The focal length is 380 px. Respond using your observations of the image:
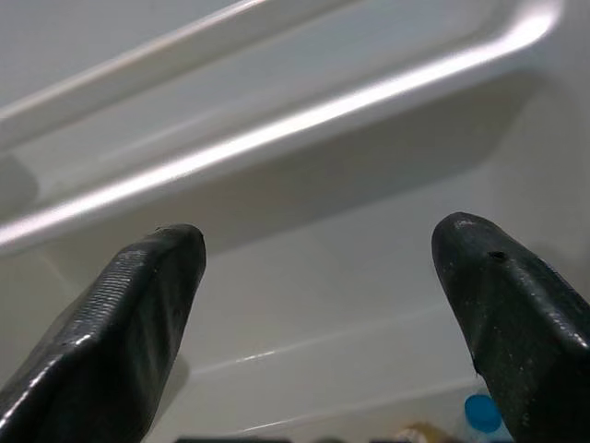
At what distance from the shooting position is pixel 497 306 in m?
0.071

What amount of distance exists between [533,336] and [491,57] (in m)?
0.110

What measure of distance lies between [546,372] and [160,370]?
6.9cm

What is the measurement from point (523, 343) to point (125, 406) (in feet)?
0.228

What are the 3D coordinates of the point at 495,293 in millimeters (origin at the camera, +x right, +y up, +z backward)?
(38, -14, -71)

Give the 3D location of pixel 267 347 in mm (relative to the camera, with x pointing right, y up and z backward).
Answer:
(-25, -107, -320)

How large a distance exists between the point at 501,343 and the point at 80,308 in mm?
76

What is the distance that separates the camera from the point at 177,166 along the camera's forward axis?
0.160m

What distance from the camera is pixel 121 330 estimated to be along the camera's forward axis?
0.194ft

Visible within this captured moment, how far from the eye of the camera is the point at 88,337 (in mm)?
57

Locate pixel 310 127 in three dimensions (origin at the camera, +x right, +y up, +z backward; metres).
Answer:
(0.005, 0.037, -0.148)

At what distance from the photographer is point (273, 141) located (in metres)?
0.151

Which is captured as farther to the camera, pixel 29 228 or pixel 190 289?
pixel 29 228

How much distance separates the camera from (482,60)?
134 mm

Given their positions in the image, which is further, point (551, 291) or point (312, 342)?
point (312, 342)

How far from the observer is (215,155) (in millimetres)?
156

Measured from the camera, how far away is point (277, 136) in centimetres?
15.0

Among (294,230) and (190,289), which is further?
(294,230)

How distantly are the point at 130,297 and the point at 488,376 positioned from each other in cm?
7.1

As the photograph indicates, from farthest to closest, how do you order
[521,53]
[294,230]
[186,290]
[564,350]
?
[294,230], [521,53], [186,290], [564,350]

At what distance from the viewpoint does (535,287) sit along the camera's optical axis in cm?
6.3

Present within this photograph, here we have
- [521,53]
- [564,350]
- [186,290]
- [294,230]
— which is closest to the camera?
[564,350]

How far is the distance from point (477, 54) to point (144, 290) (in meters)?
0.136
